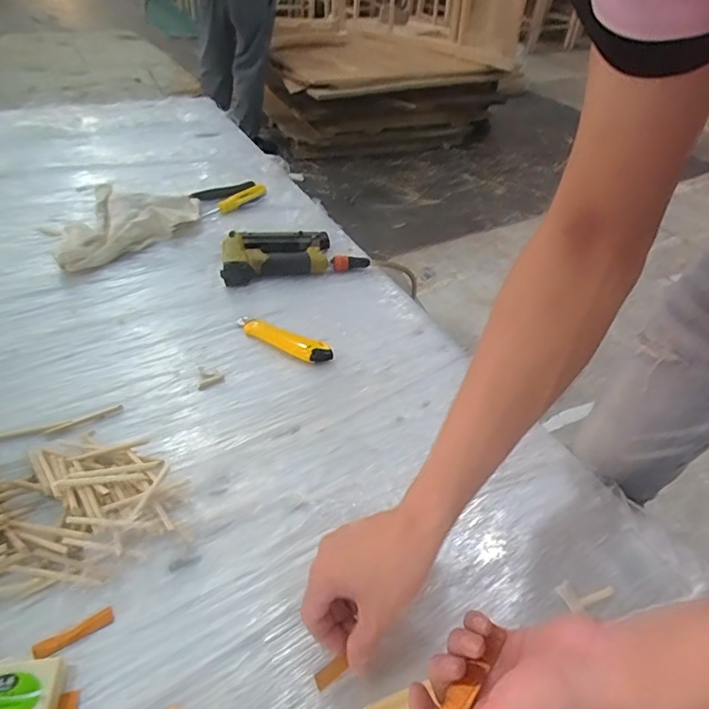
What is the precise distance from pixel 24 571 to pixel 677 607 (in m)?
0.522

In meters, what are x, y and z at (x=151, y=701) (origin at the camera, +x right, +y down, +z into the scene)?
(-0.161, 0.276, 0.404)

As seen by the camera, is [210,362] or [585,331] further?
[210,362]

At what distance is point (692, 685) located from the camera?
0.276 metres

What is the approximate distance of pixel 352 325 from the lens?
790mm

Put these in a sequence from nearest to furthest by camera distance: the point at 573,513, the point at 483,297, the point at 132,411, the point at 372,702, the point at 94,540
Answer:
the point at 372,702 → the point at 94,540 → the point at 573,513 → the point at 132,411 → the point at 483,297

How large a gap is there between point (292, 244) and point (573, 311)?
624 millimetres

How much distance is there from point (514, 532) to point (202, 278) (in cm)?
60.4

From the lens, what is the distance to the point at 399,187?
2440 mm

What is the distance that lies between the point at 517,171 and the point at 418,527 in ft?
8.831

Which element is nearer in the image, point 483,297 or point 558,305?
point 558,305

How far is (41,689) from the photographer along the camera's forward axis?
39.2 centimetres

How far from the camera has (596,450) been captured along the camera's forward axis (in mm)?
610

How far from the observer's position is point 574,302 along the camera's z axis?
1.211 feet

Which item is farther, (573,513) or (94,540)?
(573,513)

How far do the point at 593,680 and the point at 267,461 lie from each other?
38.1cm

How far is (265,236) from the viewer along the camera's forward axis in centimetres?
91.7

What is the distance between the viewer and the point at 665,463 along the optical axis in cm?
58.4

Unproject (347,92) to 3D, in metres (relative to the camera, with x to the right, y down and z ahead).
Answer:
(-0.034, -1.278, 2.491)

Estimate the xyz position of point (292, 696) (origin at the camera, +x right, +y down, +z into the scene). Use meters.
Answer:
(-0.051, 0.278, 0.413)

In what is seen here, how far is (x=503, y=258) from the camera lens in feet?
6.484

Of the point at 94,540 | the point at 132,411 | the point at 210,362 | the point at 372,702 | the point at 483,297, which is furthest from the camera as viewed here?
the point at 483,297

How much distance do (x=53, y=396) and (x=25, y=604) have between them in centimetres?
25.6
